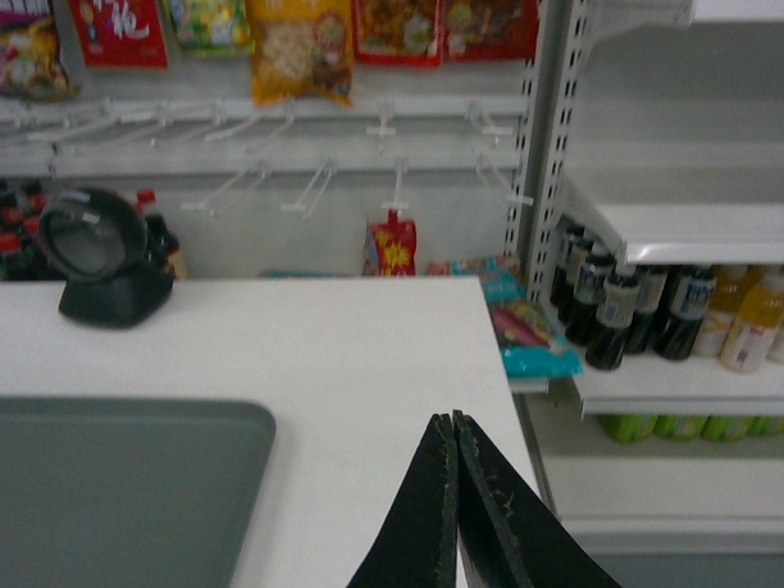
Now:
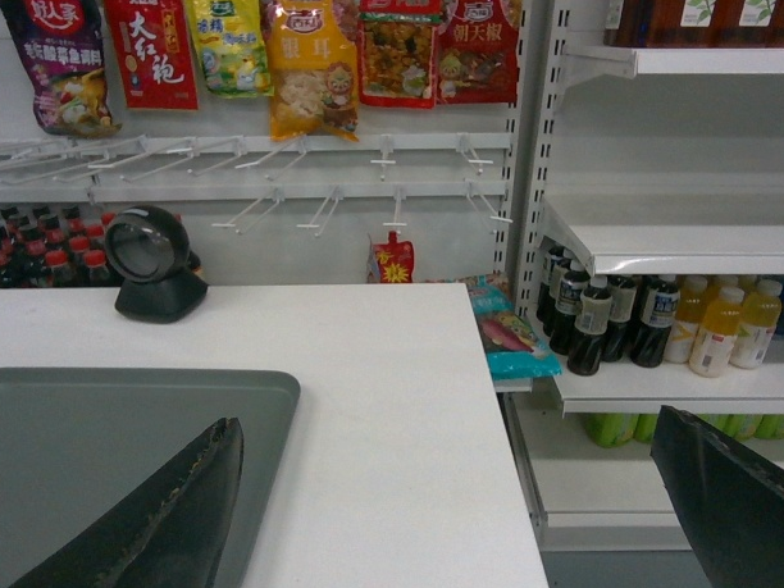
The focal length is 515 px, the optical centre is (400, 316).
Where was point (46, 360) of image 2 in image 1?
out of view
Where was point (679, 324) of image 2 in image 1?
[712, 314]
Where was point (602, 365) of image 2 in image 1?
[625, 359]
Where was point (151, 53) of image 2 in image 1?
[109, 1]
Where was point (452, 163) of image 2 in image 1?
[461, 131]
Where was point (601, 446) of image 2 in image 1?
[618, 442]
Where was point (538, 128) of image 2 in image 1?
[559, 90]
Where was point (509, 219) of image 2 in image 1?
[523, 196]
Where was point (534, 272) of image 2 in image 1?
[549, 253]
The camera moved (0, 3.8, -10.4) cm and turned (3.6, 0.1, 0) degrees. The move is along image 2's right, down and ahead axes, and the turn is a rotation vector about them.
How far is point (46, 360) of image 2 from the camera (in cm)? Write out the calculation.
Same point in image 1: out of view, so can't triangulate
Estimated depth ≈ 55.4 cm
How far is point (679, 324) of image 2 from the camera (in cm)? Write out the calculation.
Same point in image 1: (712, 314)
Lens distortion: small
Corrected for the turn = (712, 314) rotated by (-3.6, -0.1, 0) degrees = (711, 346)
Parallax in x = 711 - 679 = 32 px
Pixels from centre = 711 - 400 = 311 px
Depth = (focal length × move right - pixels from centre × move ahead) / parallax = (515 × 0 - 311 × (-10.4)) / 32 = (0 - (-3234.4)) / 32 = 3234.4 / 32 = 101.1 cm
